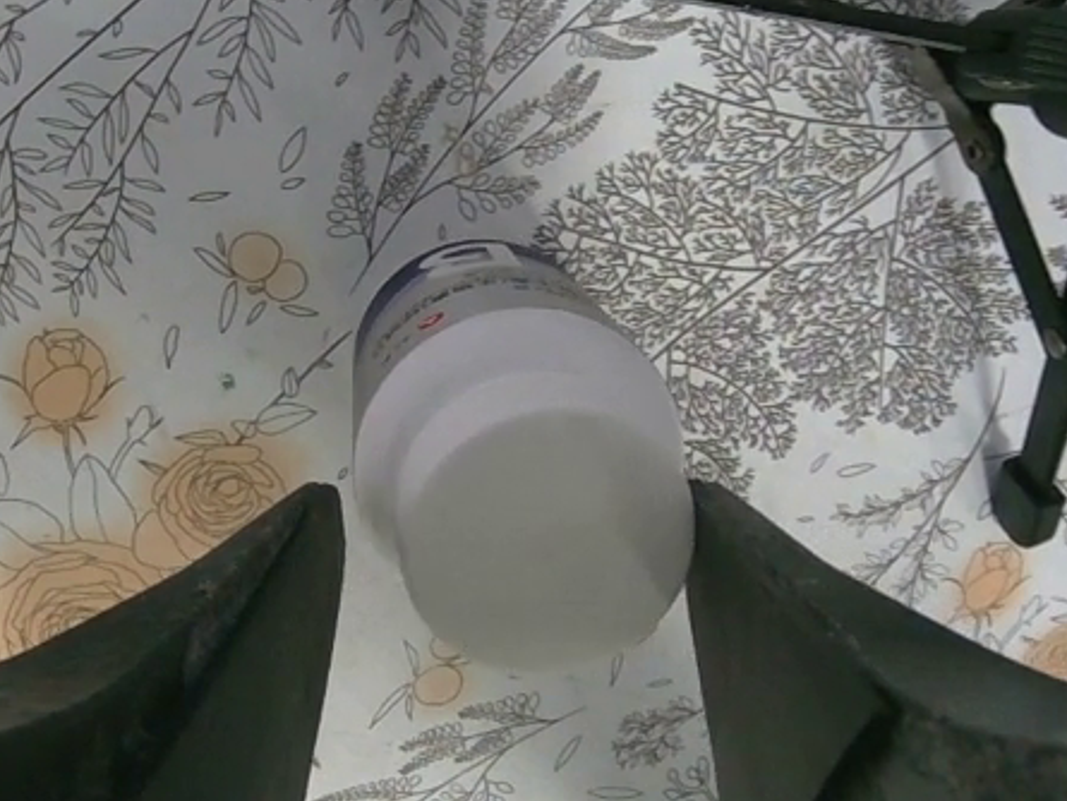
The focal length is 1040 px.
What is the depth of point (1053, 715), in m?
0.07
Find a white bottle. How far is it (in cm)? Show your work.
Location: (523, 490)
Edge pixels: (356, 455), (682, 455)
Size in pixels = 682 - 356 = 326 px
True size: about 4.6 cm
Depth = focal length * true size / size in pixels = 1040 * 4.6 / 326 = 14.7 cm
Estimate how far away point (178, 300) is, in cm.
20.2
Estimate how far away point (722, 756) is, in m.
0.13
